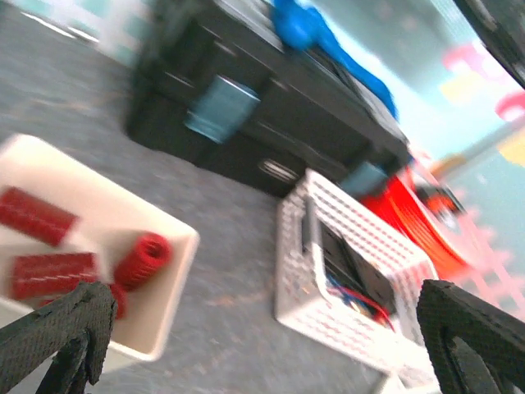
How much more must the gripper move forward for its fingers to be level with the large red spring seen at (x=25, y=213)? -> approximately 5 in
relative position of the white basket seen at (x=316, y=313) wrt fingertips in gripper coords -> right by 2 in, down by 8 in, forward by 7 in
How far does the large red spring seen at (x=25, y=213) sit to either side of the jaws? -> left by 7 in
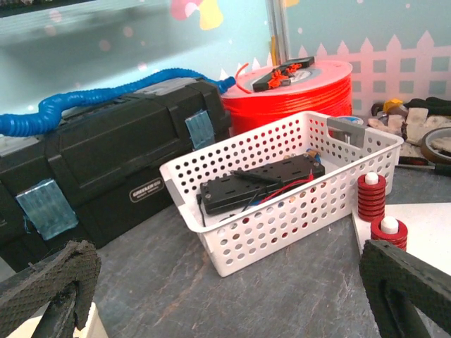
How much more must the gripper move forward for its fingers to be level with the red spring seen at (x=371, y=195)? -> approximately 8 in
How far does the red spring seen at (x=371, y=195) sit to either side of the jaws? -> right by 7 in
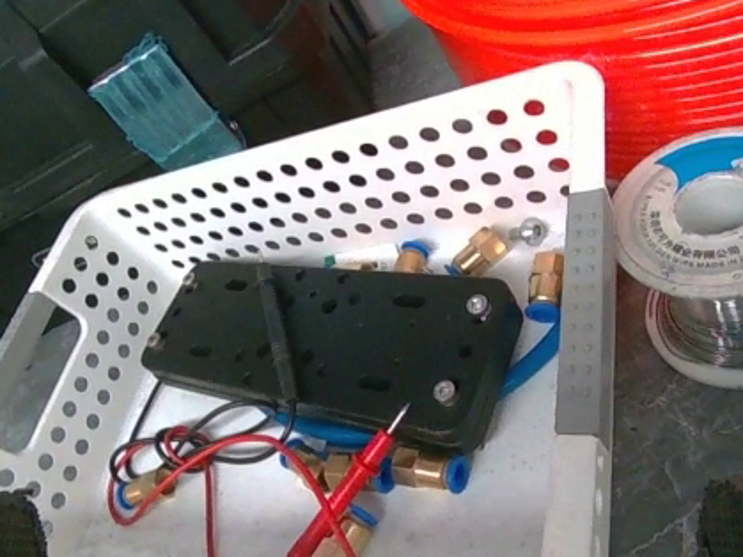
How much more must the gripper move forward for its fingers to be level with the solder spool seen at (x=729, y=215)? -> approximately 5 in
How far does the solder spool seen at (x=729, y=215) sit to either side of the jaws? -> right by 4 in
